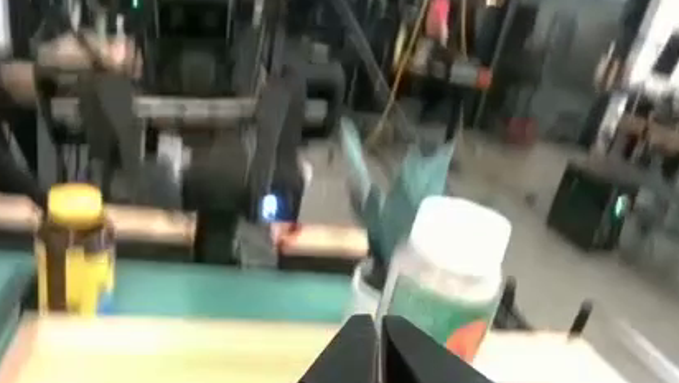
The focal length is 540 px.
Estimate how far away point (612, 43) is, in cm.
422.9
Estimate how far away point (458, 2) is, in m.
3.840
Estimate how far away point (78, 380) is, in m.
0.284
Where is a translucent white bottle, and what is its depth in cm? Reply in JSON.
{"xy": [442, 291], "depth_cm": 28.5}
